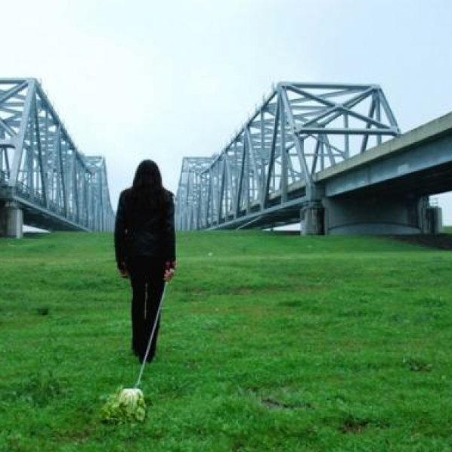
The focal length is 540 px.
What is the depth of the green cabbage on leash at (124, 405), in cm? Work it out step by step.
Edge pixels: (102, 406), (146, 406)
True size: about 36.5 cm
Size in pixels = 146 - 102 = 44 px
Depth = focal length * true size / size in pixels = 540 * 36.5 / 44 = 448.0 cm
